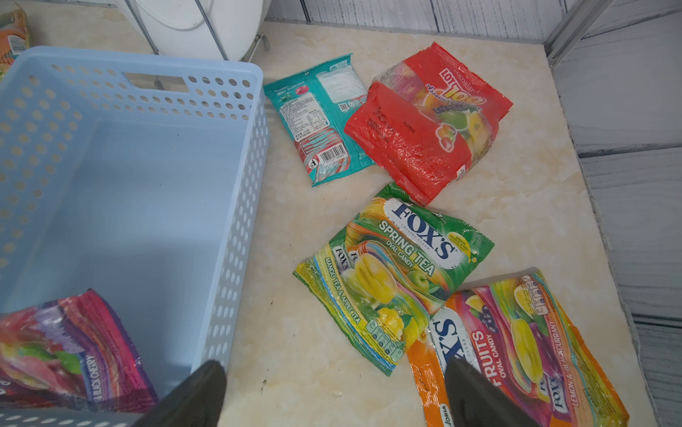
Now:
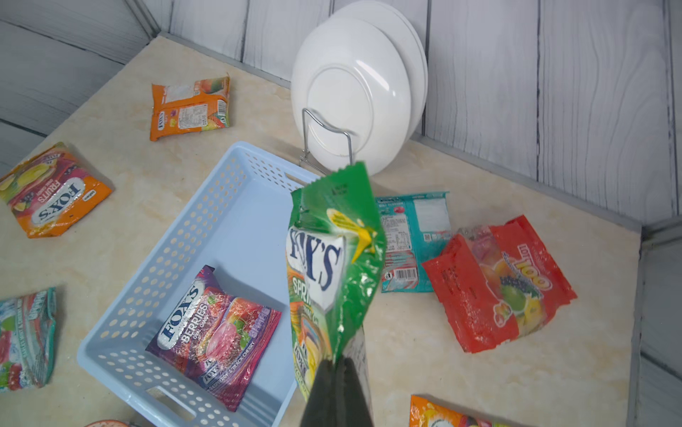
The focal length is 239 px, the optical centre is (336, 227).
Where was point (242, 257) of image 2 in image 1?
[108, 218]
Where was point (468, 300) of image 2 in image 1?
[406, 137]
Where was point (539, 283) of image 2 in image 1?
[473, 101]
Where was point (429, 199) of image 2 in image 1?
[333, 70]
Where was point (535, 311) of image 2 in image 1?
[479, 127]
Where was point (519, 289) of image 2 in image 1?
[455, 110]
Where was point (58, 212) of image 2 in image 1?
out of view
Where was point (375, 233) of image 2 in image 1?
moved
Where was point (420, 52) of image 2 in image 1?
out of view
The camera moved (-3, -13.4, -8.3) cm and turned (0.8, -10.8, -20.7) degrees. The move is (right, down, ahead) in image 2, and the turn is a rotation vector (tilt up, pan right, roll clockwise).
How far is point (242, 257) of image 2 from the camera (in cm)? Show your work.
In image 1: (108, 218)
Lens distortion: small
With the camera's turn undone = (108, 218) rotated by (-0.8, 10.8, 20.7) degrees = (195, 161)
Disparity in y = 161 - 257 = -96 px
Pixels from centre = 161 - 227 = -66 px
Depth = (focal length * move down - pixels from centre * move ahead) / disparity = (239 * (-13.4) - (-66) * (-8.3)) / (-96) = (-3202.6 - 547.8) / (-96) = -3750.4 / (-96) = 39.1 cm
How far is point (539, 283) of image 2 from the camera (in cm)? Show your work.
In image 1: (473, 101)
Lens distortion: small, but non-square pixels can throw off triangulation
Estimated depth ≈ 33.0 cm
